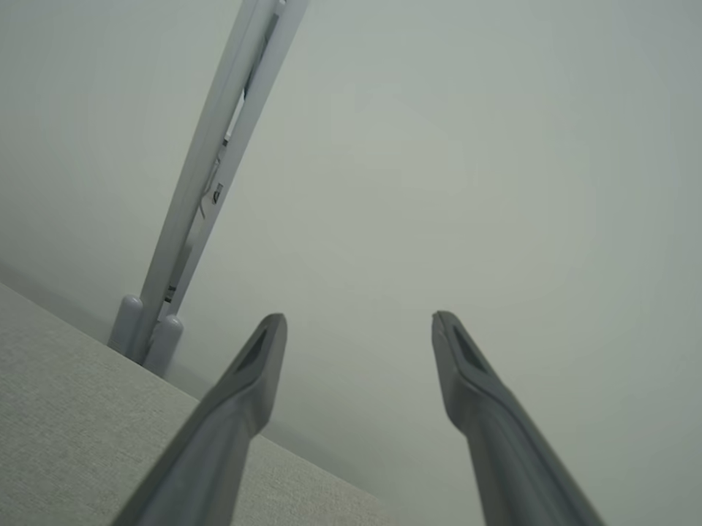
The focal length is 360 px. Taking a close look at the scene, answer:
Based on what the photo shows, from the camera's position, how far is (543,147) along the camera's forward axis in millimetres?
465

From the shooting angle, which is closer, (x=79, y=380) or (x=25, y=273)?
(x=79, y=380)

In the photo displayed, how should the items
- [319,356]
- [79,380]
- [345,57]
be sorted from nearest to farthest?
[79,380] → [345,57] → [319,356]

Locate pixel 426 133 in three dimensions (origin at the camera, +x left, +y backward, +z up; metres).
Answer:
(-0.100, -0.491, 0.170)

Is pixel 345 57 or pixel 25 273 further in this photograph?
pixel 25 273

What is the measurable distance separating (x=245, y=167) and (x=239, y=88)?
0.107 meters

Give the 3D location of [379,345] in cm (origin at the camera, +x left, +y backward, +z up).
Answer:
(-4.5, -56.9, -13.2)

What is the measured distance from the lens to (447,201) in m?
0.506

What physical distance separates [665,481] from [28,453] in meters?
0.821

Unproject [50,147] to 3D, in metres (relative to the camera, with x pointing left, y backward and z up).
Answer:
(0.466, -0.569, 0.180)

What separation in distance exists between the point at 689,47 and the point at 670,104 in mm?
60

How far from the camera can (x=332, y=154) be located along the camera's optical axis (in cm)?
52.0

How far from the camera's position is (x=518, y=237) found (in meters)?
0.498

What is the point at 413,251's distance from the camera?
529mm

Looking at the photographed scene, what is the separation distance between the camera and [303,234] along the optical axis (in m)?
0.551

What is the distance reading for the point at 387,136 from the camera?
50.2cm

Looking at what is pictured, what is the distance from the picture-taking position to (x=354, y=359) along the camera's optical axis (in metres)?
0.581

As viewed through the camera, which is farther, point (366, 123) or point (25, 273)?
point (25, 273)

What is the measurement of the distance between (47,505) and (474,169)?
54.1 centimetres

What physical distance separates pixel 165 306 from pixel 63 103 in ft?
1.114

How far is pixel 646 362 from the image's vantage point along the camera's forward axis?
0.495 m

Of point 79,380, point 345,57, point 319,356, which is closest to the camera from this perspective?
point 79,380

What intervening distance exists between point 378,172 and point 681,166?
370 mm
